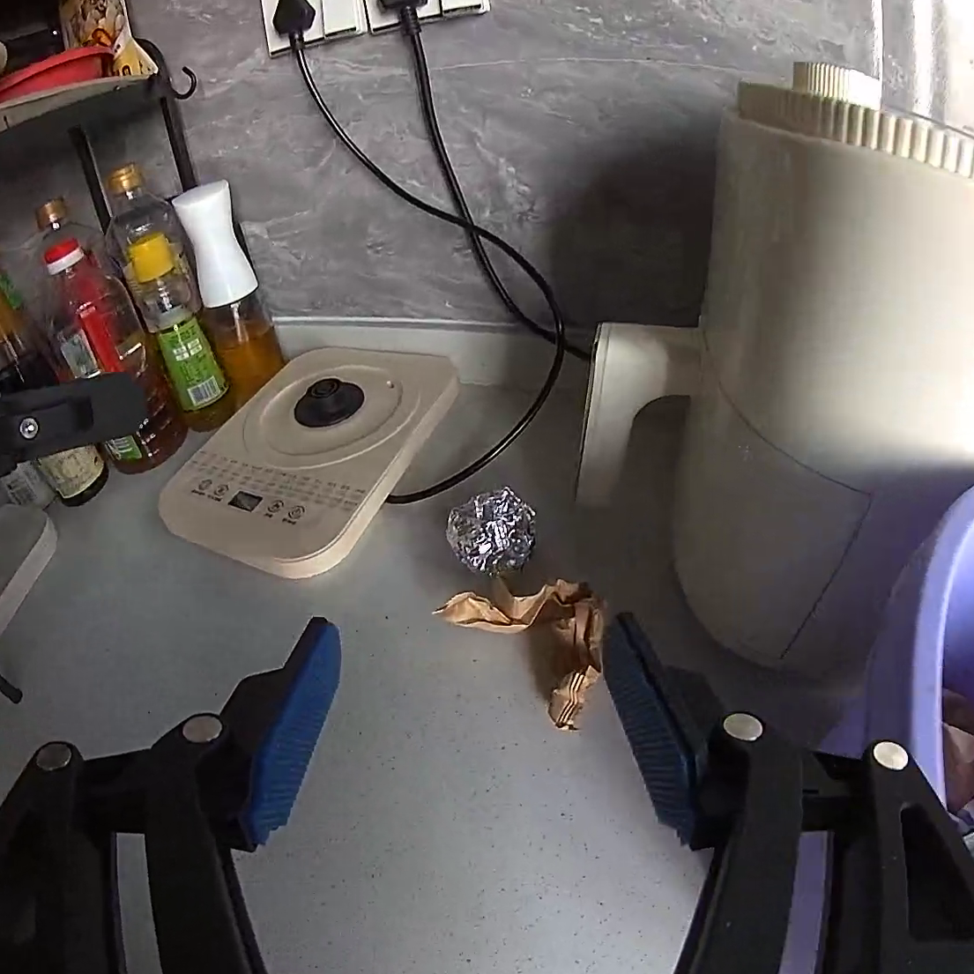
Input: For my lab report, what is the width of the foil near 491,537? Tell me briefly.
Output: 49 mm or so.
Input: Estimate the distance that separates the cream air fryer near 917,322 and the brown paper near 574,616. Tell me briefly.
Output: Straight line: 201 mm.
Input: What is the depth value of the cream air fryer near 917,322? Tell me briefly.
Output: Close to 108 mm.
Input: Depth of the brown paper near 574,616 from the viewer? Tell me briefly.
Output: Close to 259 mm.
